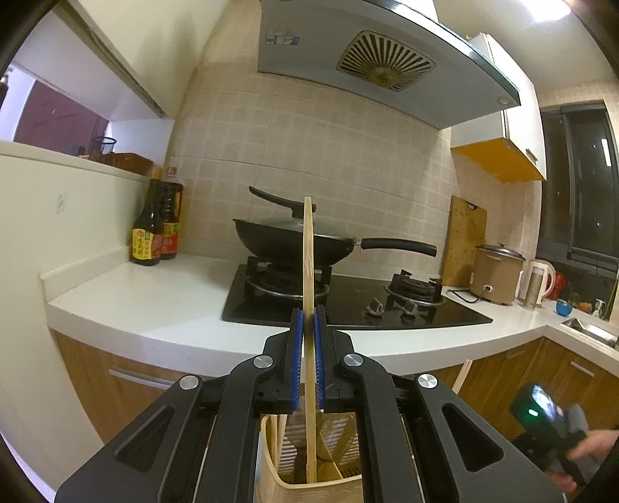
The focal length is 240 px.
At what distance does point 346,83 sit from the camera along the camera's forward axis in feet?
2.59

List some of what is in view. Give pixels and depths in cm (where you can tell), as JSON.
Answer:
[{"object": "black gas hob", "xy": [348, 306], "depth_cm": 54.5}, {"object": "white kettle", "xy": [540, 283]}, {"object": "lidded wok", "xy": [294, 240], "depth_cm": 48.8}, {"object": "wooden board", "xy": [466, 240], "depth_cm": 105.4}, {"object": "beige rice cooker", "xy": [497, 275], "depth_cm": 78.9}, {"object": "white kitchen counter", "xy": [163, 310], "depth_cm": 35.3}]

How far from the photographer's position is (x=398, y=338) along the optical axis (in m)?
0.42

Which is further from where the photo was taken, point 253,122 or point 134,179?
point 253,122

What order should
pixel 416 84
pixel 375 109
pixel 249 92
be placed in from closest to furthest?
1. pixel 416 84
2. pixel 249 92
3. pixel 375 109

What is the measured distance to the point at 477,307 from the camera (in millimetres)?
701

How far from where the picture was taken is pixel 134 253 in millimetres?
539

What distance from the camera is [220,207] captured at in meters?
0.82

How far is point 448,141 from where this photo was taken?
0.97 metres

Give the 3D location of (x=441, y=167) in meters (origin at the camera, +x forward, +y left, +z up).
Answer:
(0.987, -0.654, 0.440)

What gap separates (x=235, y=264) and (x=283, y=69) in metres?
0.79

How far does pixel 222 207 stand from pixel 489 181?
1.46m

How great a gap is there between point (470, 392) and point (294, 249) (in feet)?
2.14

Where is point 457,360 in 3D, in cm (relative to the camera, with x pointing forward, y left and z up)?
(40.6, -32.2, -22.5)

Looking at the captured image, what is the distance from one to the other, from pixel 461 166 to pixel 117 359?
1495 millimetres

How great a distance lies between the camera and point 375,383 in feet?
0.22

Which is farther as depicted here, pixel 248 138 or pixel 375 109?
pixel 375 109

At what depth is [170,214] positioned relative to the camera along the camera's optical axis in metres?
0.65
